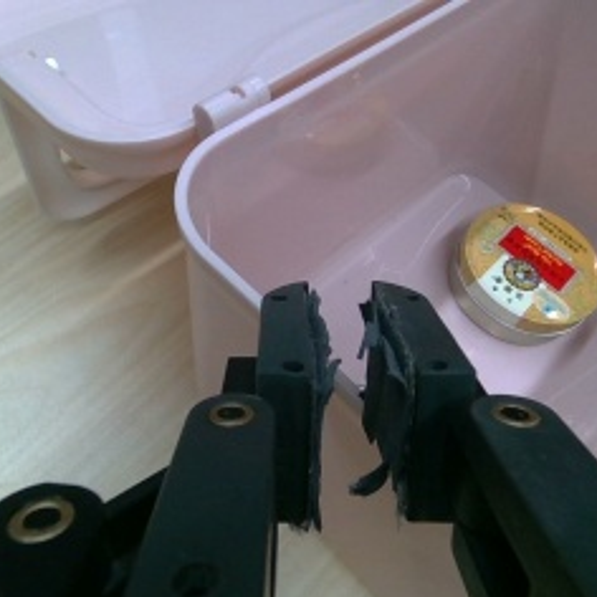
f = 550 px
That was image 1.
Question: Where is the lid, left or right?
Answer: Left

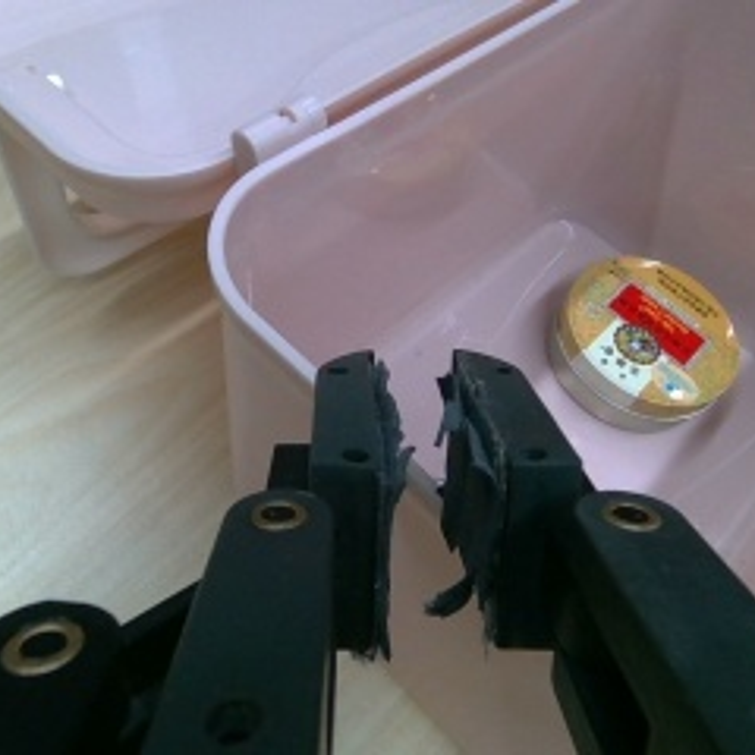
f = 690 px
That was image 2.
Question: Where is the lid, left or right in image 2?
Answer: Left

